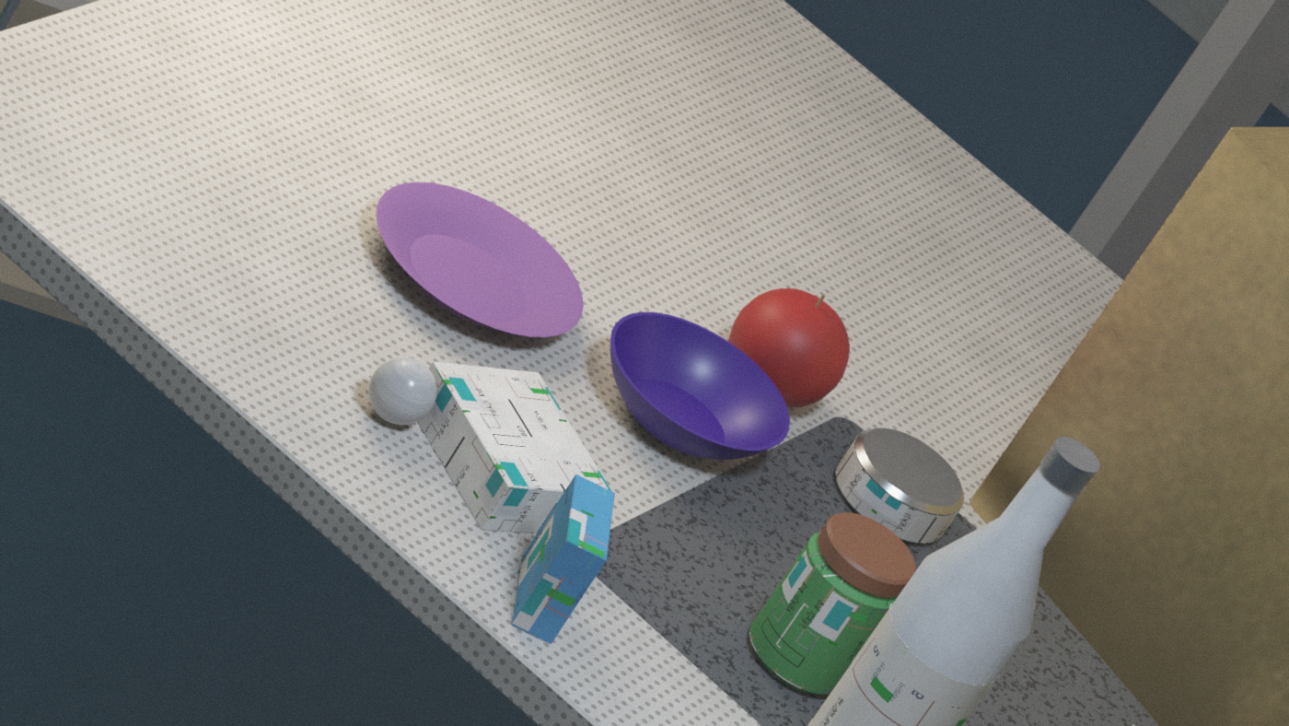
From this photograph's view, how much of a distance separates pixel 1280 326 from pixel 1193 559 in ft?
0.56

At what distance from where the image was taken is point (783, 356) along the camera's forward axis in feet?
10.98

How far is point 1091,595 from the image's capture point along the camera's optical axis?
335.7cm

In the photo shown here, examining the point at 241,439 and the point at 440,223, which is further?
the point at 440,223

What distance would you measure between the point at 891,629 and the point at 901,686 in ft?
0.11

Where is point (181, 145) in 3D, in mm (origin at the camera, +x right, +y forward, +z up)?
(-304, 3271, 143)

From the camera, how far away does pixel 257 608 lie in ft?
14.03

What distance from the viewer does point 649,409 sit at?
3.24 meters

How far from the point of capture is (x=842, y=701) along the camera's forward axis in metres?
2.97

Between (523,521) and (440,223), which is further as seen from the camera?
(440,223)

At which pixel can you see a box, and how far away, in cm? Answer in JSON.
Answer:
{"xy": [505, 444], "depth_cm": 311.0}

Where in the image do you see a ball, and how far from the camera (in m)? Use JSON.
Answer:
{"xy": [402, 391], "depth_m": 3.108}

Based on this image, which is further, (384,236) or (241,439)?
(384,236)

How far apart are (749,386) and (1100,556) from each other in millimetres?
262

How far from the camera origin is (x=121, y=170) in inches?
126.31

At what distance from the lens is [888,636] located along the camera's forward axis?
116.03 inches

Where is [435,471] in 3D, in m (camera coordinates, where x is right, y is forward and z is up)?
(-0.131, 3.118, -0.068)

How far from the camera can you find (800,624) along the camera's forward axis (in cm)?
310.4

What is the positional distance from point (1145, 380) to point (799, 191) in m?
0.43
